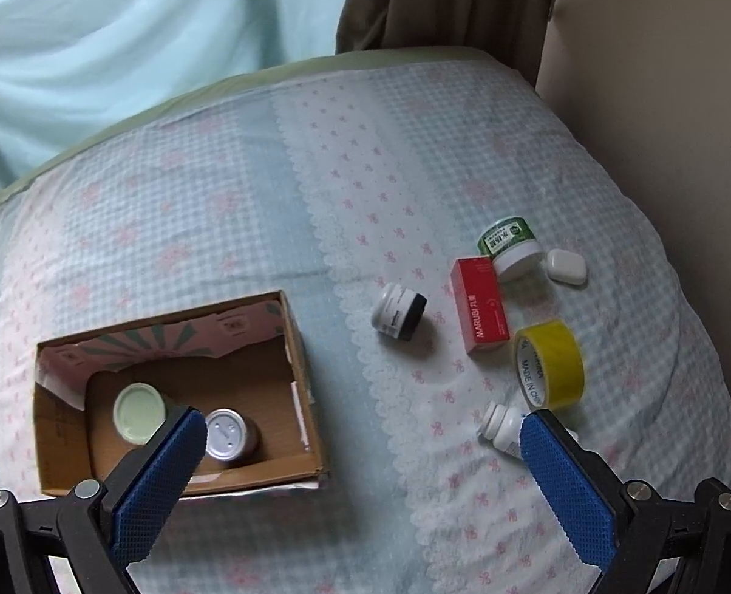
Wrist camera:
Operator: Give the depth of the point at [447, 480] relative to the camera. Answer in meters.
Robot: approx. 0.346 m
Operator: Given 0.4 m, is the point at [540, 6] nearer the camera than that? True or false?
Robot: false
